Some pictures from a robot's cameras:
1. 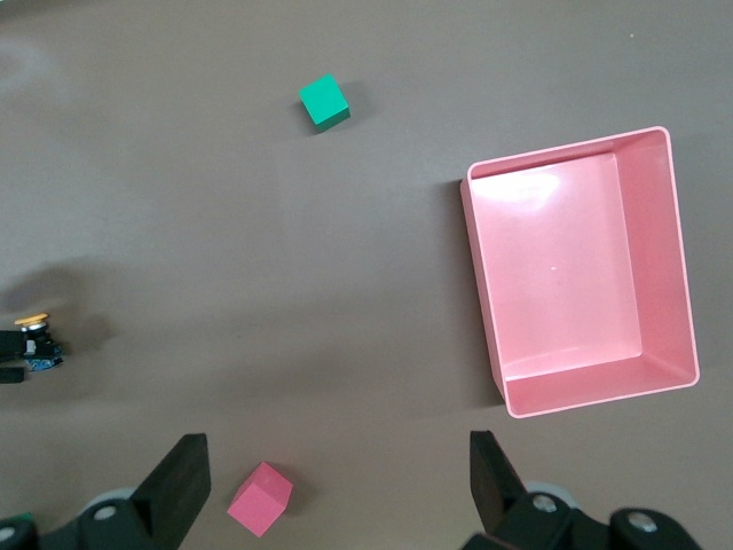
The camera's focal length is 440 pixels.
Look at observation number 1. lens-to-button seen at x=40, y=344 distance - 0.62 m
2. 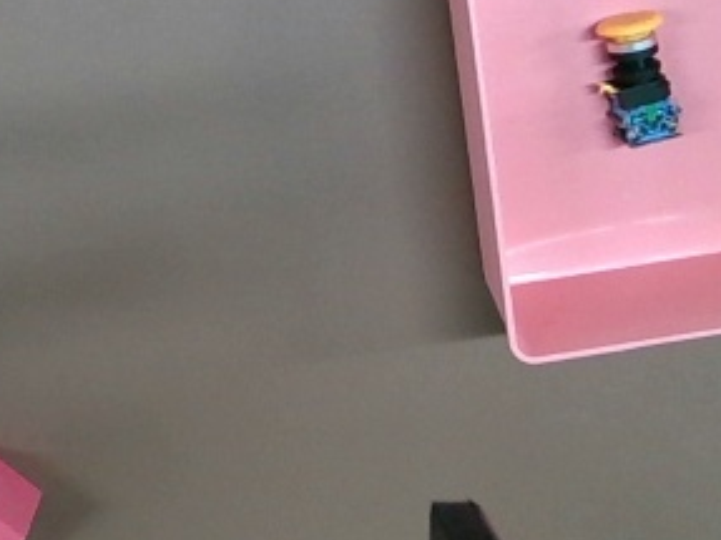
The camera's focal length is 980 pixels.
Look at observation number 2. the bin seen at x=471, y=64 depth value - 0.59 m
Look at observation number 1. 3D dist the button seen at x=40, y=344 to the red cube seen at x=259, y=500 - 0.38 m
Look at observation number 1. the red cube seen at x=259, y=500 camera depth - 0.62 m
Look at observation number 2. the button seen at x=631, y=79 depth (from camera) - 0.62 m
